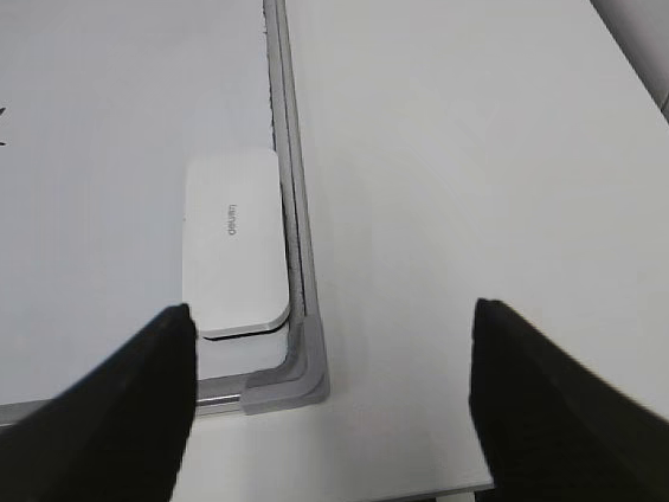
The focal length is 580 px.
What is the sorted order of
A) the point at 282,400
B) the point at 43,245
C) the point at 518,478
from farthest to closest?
the point at 43,245, the point at 282,400, the point at 518,478

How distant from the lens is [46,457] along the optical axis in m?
0.071

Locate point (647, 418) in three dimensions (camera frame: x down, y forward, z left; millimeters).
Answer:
(22, 79, -42)

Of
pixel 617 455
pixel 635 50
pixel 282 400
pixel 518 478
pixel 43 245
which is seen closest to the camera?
pixel 617 455

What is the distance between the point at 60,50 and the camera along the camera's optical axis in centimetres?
49.7

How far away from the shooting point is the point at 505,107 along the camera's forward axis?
43.8 centimetres

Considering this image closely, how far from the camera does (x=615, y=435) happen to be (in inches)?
2.95

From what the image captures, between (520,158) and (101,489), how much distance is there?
38.3 cm

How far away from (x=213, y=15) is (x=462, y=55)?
0.731 ft

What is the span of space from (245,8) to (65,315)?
31.3cm

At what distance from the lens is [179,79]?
469 millimetres

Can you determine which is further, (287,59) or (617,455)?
(287,59)

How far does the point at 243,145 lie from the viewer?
42.1 centimetres

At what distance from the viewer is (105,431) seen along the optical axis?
0.078 m

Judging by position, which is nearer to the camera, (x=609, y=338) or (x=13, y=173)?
(x=609, y=338)

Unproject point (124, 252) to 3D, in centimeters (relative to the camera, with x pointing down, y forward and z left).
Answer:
(0.1, 37.8, 13.5)

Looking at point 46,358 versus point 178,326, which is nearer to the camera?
point 178,326

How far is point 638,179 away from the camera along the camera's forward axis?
394mm

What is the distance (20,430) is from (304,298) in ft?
0.901

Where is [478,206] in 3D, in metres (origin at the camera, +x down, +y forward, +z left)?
(-0.030, 0.389, -0.097)

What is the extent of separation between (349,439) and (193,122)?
262 mm

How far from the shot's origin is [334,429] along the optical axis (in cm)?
31.5

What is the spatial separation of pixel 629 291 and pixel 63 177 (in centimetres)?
38.4
